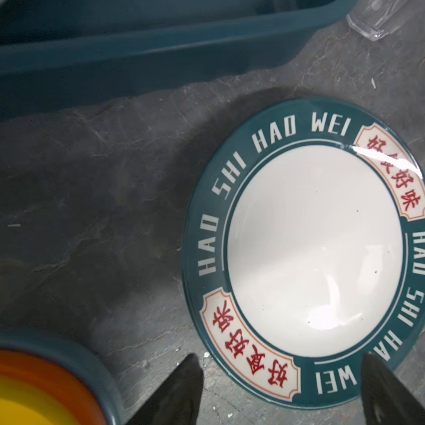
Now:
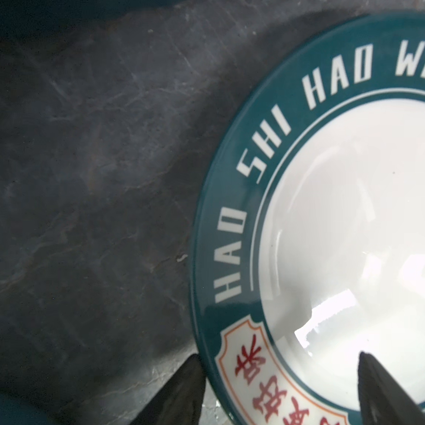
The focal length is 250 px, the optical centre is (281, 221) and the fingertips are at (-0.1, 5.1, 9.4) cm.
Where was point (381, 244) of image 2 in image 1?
[311, 239]
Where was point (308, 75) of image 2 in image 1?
[255, 133]
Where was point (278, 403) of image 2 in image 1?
[243, 347]
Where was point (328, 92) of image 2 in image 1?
[269, 142]
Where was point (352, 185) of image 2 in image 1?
[289, 200]
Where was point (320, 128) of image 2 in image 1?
[265, 164]
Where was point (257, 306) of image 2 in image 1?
[227, 281]
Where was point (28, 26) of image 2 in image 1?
[82, 98]
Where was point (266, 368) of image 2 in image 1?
[234, 324]
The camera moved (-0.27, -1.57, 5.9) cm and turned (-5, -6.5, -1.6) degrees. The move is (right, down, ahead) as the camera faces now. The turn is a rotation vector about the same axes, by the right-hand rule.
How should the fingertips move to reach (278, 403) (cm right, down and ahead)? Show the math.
Match in image 1: (243, 347)
Lens distortion: small
Corrected for the turn = (243, 347) rotated by (5, 6.5, 1.6) degrees = (270, 319)
Disparity in y = 319 - 403 = -84 px
Pixels from centre = 319 - 221 = 98 px
Depth = (focal length * move down - pixels from centre * move ahead) / disparity = (250 * (-1.57) - 98 * 5.9) / (-84) = (-392.5 - 578.2) / (-84) = -970.7 / (-84) = 11.6 cm
Right of the camera ≈ -0.1 cm
Down from the camera ≈ 7.9 cm
From the fingertips = (right, down, depth) - fingertips = (-0.1, 7.9, 11.6) - (-0.1, 5.1, 9.4) = (0.0, 2.8, 2.2) cm
Would closing now pinch that exact spot? no
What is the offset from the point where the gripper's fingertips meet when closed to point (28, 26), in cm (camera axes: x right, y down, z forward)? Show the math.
Match in image 1: (82, 98)
Lens distortion: small
Corrected for the turn = (82, 98) rotated by (5, 6.5, 1.6) degrees = (120, 76)
Disparity in x = 120 - 28 = 92 px
Pixels from centre = 120 - 281 = -161 px
Depth = (focal length * move right - pixels from centre * move ahead) / disparity = (250 * (-0.27) - (-161) * 5.9) / 92 = (-67.5 - (-949.9)) / 92 = 882.4 / 92 = 9.6 cm
Right of the camera ≈ -9.7 cm
Down from the camera ≈ -7.0 cm
From the fingertips = (right, down, depth) - fingertips = (-9.7, -7.0, 9.6) - (-0.1, 5.1, 9.4) = (-9.6, -12.1, 0.2) cm
Would closing now pinch that exact spot? no
